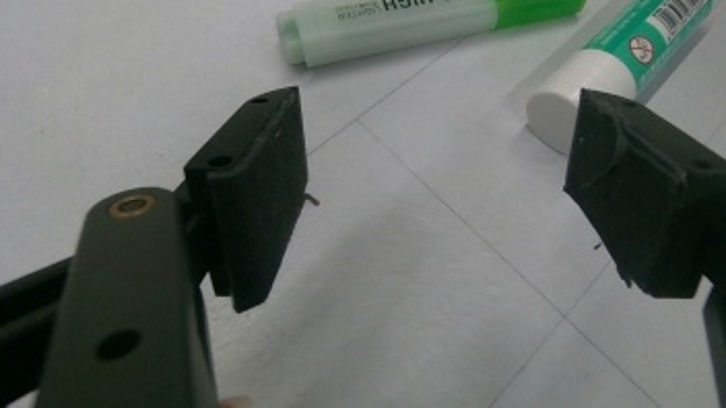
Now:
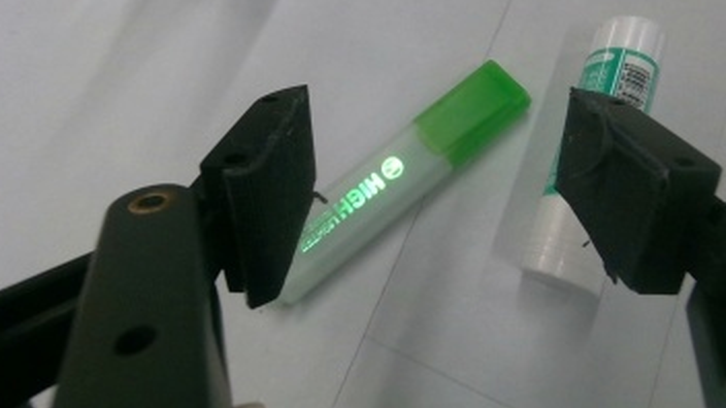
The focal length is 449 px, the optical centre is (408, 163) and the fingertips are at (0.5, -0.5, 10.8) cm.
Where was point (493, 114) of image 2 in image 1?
out of view
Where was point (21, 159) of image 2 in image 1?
out of view
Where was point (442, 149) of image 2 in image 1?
out of view
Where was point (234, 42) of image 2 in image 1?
out of view
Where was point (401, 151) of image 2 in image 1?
out of view
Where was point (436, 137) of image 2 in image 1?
out of view
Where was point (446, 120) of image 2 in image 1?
out of view
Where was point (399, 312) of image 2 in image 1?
[397, 113]
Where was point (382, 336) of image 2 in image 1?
[373, 126]
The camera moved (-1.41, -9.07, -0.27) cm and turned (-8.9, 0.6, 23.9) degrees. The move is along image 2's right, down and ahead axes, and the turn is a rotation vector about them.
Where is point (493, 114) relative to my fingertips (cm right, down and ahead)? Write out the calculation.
Same point in image 1: out of view, so can't triangulate
Depth by eye ≈ 16.2 cm
Right of the camera = (x − centre x) × depth / focal length = (493 − 408) × 16.2 / 449 = 3.1 cm
Down from the camera = (y − centre y) × depth / focal length = (114 − 163) × 16.2 / 449 = -1.8 cm
From the fingertips = (right, down, depth) − fingertips = (3.1, -1.8, 16.2) − (0.5, -0.5, 10.8) = (2.6, -1.3, 5.4) cm
Between the fingers? no
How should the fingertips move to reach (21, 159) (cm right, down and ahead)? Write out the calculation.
Same point in image 1: out of view, so can't triangulate
Depth by eye ≈ 19.6 cm
Right of the camera ≈ -17.1 cm
Down from the camera ≈ -0.1 cm
From the fingertips = (right, down, depth) − fingertips = (-17.1, -0.1, 19.6) − (0.5, -0.5, 10.8) = (-17.6, 0.4, 8.8) cm
Between the fingers? no
